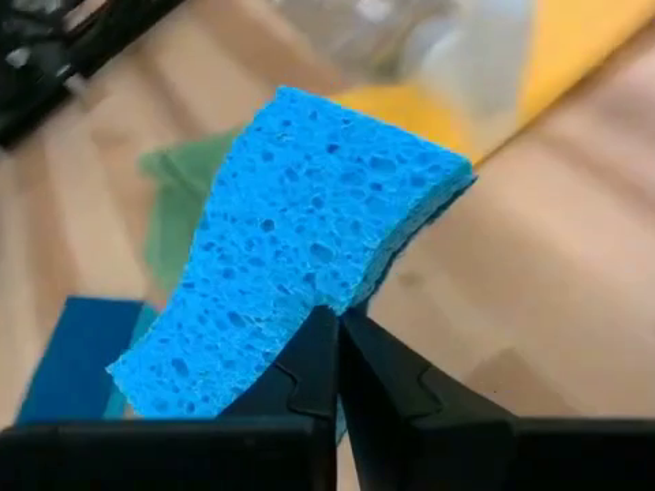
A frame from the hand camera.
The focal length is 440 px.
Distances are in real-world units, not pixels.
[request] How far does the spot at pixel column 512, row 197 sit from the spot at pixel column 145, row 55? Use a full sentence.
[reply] The distance separating the spot at pixel column 145, row 55 and the spot at pixel column 512, row 197 is roughly 36.7 cm.
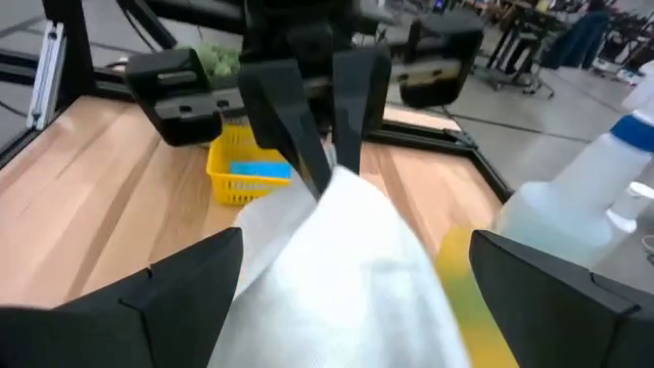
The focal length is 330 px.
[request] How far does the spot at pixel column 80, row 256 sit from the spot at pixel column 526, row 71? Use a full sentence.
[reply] The distance separating the spot at pixel column 526, row 71 and the spot at pixel column 80, row 256 is roughly 533.3 cm.
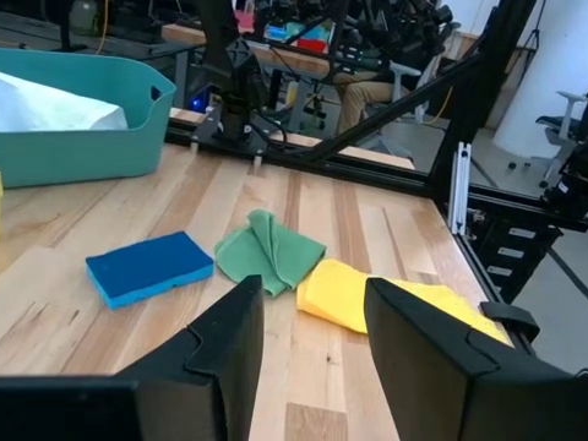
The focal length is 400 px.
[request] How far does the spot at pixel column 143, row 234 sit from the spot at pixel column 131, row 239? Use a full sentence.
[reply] The distance separating the spot at pixel column 131, row 239 and the spot at pixel column 143, row 234 is roughly 1.6 cm.
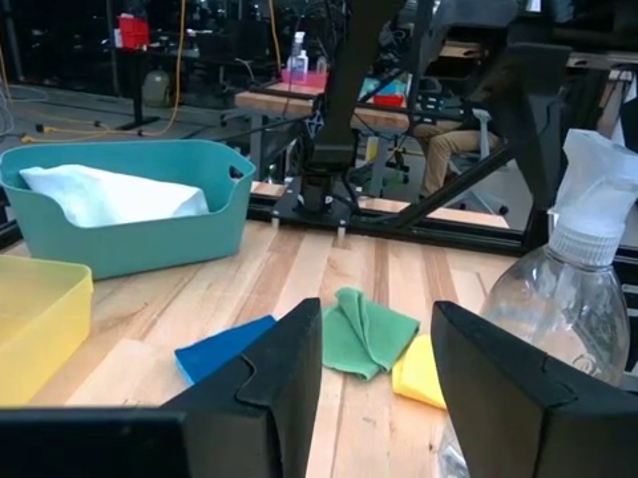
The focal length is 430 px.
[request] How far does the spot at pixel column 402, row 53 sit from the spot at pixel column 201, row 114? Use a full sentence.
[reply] The distance separating the spot at pixel column 201, row 114 and the spot at pixel column 402, row 53 is roughly 319.4 cm.
